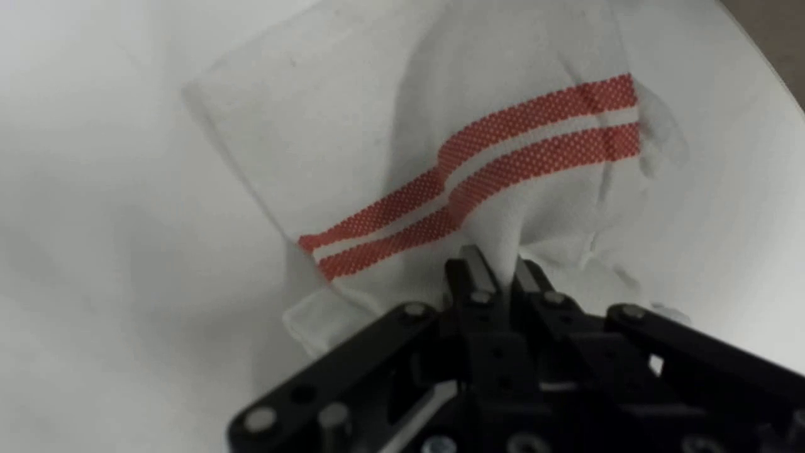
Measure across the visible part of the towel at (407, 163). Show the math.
True size: about 17.0 cm
Edges: (249, 187), (675, 125)
Size in pixels = sqrt((675 - 249)^2 + (187 - 125)^2) = 430 px
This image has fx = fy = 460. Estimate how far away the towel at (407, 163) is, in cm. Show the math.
Depth = focal length * true size / size in pixels = 460 * 17.0 / 430 = 18.2 cm
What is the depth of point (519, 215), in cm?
16.0
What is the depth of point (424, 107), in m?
0.172
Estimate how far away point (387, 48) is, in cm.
16.9
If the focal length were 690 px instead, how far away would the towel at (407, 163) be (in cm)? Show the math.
Depth = focal length * true size / size in pixels = 690 * 17.0 / 430 = 27.3 cm
